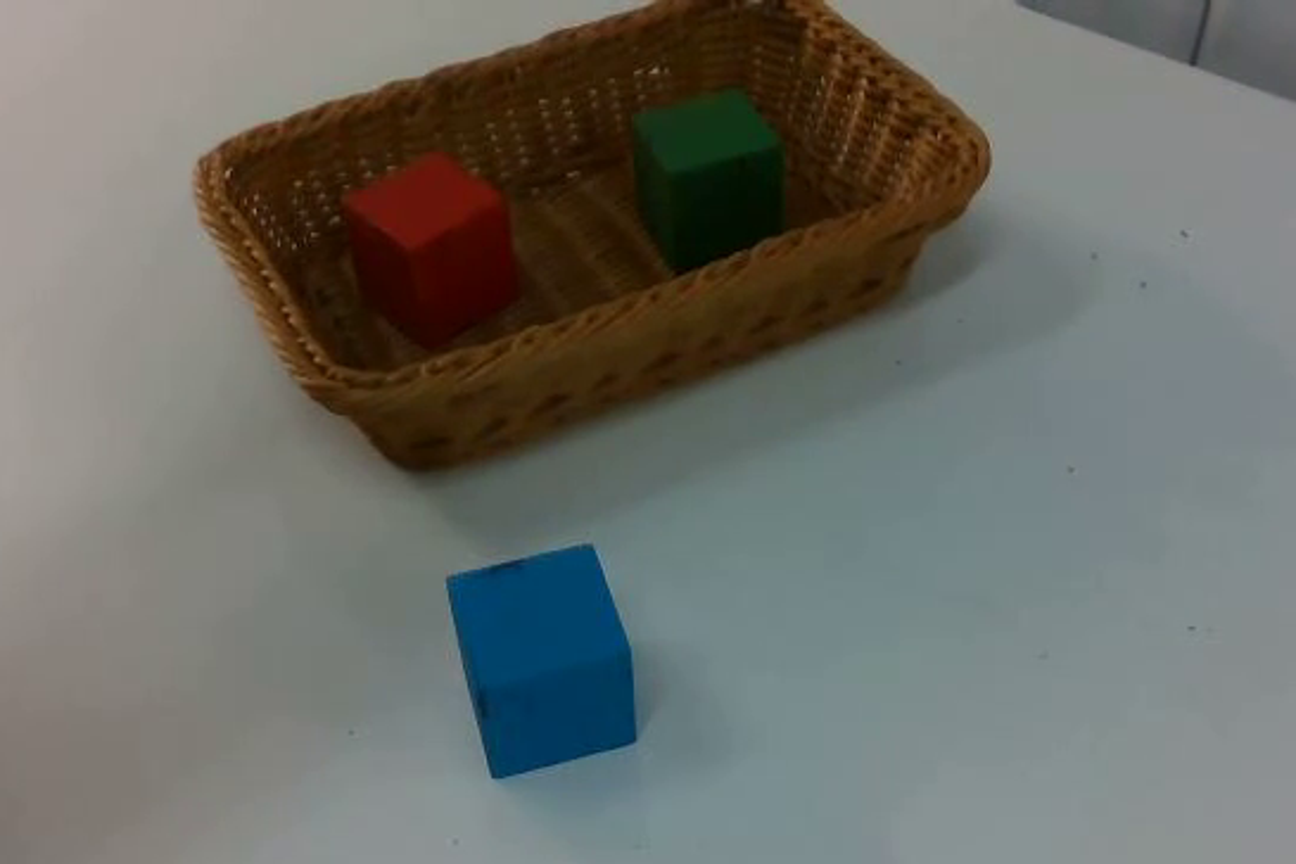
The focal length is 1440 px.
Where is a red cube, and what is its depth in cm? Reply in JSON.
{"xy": [430, 231], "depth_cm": 57.1}
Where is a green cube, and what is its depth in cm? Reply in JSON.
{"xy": [710, 172], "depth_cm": 59.3}
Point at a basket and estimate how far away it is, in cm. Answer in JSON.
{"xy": [604, 331], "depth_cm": 52.4}
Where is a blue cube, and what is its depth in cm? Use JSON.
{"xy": [542, 634], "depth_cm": 44.8}
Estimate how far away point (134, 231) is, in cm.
68.4
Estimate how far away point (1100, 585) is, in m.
0.516
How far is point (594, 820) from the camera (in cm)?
46.2
